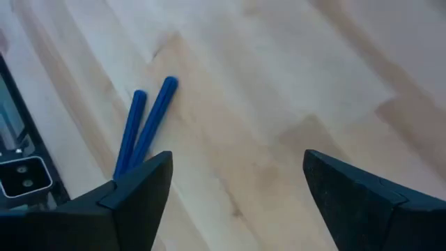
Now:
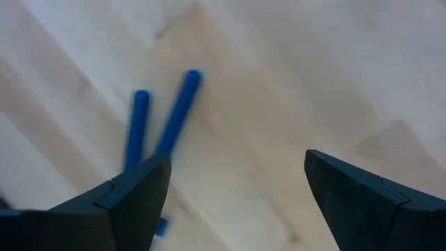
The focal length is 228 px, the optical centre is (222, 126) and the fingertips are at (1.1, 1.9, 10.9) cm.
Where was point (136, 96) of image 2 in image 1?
[136, 94]
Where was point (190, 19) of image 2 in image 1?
[174, 43]
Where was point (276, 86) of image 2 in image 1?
[226, 91]
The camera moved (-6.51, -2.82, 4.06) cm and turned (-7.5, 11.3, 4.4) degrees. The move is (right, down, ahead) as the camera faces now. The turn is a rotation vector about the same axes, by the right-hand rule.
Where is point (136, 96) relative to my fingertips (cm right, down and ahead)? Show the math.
In image 1: (136, 94)
Lens distortion: small
Corrected for the turn = (136, 94) rotated by (7.5, -11.3, -4.4) degrees = (72, 67)
Parallax in x = 72 - 136 = -64 px
Pixels from centre = 72 - 222 = -150 px
Depth = (focal length * move right - pixels from centre * move ahead) / parallax = (228 * (-6.51) - (-150) * 4.06) / (-64) = (-1484.28 - (-609)) / (-64) = -875.28 / (-64) = 13.7 cm
Right of the camera = (x - centre x) * depth / focal length = (136 - 222) * 13.7 / 228 = -5.2 cm
Down from the camera = (y - centre y) * depth / focal length = (96 - 126) * 13.7 / 228 = -1.8 cm
From the fingertips = (right, down, depth) - fingertips = (-5.2, -1.8, 13.7) - (1.1, 1.9, 10.9) = (-6.3, -3.7, 2.8) cm
Between the fingers? no
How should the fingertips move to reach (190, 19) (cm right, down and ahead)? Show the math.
In image 1: (174, 43)
Lens distortion: small
Corrected for the turn = (174, 43) rotated by (7.5, -11.3, -4.4) degrees = (111, 6)
Parallax in x = 111 - 190 = -79 px
Pixels from centre = 111 - 222 = -111 px
Depth = (focal length * move right - pixels from centre * move ahead) / parallax = (228 * (-6.51) - (-111) * 4.06) / (-79) = (-1484.28 - (-450.66)) / (-79) = -1033.62 / (-79) = 13.1 cm
Right of the camera = (x - centre x) * depth / focal length = (190 - 222) * 13.1 / 228 = -1.8 cm
Down from the camera = (y - centre y) * depth / focal length = (19 - 126) * 13.1 / 228 = -6.1 cm
From the fingertips = (right, down, depth) - fingertips = (-1.8, -6.1, 13.1) - (1.1, 1.9, 10.9) = (-2.9, -8.0, 2.2) cm
Between the fingers? no
